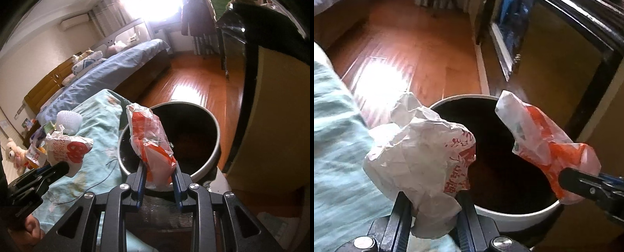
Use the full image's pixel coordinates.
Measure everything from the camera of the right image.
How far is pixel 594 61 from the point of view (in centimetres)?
32.1

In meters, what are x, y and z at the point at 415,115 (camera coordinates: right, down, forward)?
(-0.025, -0.005, 0.115)

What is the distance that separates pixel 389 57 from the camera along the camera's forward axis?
131.2cm

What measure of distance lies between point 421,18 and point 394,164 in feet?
6.802

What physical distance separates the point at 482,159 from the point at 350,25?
144.7 centimetres

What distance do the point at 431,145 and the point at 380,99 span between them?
3.205 ft

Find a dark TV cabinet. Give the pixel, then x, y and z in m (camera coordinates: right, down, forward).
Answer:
(580, 36), at (0.190, -0.148, 0.355)

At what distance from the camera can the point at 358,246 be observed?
0.067 metres

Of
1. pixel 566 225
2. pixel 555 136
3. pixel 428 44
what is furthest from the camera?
pixel 428 44

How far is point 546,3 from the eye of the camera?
476 millimetres

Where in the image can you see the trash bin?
[525,214]

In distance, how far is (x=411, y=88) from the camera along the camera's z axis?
1.120 meters

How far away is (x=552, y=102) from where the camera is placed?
45.2cm

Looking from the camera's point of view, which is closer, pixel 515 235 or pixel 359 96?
pixel 515 235

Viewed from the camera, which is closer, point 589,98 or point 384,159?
point 384,159

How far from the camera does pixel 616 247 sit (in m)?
0.653

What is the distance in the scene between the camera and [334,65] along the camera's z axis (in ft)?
3.666

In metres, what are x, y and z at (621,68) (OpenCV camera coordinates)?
(0.214, -0.080, 0.282)

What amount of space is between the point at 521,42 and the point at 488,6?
0.671 metres
